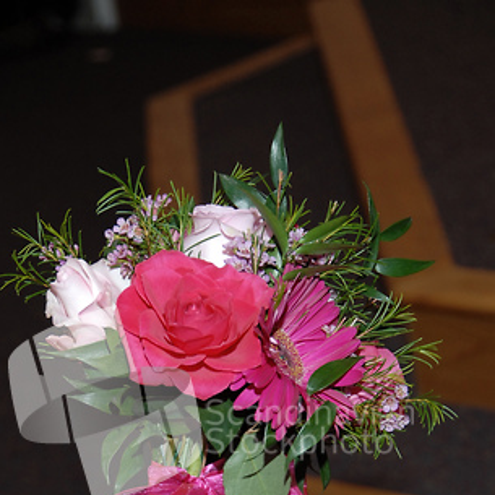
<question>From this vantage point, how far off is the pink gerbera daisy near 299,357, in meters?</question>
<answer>approximately 0.817 m</answer>
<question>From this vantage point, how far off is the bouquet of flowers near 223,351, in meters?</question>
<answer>approximately 0.787 m</answer>
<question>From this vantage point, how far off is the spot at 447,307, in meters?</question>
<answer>approximately 1.498 m</answer>
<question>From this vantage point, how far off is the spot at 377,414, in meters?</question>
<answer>approximately 0.847 m</answer>
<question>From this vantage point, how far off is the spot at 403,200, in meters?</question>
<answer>approximately 1.710 m</answer>
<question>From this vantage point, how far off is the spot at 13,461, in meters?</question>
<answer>approximately 1.668 m</answer>
